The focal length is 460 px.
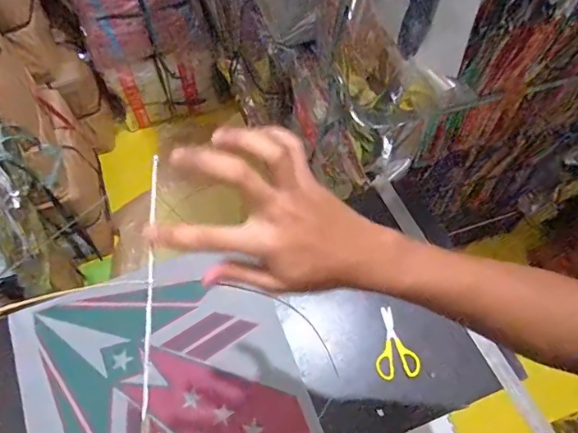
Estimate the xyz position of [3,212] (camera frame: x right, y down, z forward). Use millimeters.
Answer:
(-461, -6, 749)

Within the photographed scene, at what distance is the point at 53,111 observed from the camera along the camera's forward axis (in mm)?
1346

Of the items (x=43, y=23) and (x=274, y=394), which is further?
(x=43, y=23)

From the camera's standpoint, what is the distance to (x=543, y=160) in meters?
1.160

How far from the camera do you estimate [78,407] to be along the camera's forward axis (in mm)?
715

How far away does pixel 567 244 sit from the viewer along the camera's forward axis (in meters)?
1.394

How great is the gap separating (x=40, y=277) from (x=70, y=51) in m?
0.973

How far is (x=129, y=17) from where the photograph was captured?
1364 mm

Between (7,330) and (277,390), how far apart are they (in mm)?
443

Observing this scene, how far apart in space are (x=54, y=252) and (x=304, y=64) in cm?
91.1

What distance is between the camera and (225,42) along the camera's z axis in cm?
158.0

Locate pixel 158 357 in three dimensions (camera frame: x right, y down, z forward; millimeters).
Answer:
(-205, 222, 731)

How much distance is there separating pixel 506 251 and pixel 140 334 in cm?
123.9

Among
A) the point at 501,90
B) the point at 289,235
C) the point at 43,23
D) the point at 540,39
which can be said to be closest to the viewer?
the point at 289,235

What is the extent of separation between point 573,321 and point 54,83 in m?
1.531

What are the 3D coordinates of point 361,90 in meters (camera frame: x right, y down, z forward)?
(0.121, -0.209, 0.771)

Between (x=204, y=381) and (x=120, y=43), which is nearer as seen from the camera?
(x=204, y=381)

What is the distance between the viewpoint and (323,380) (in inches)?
29.10

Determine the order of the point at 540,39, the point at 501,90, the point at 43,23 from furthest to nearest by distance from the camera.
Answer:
the point at 43,23 > the point at 501,90 > the point at 540,39

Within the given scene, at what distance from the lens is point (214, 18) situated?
149.4cm

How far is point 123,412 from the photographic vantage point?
0.716 meters

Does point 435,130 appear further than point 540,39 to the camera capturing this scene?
Yes

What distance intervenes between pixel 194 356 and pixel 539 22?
2.329ft
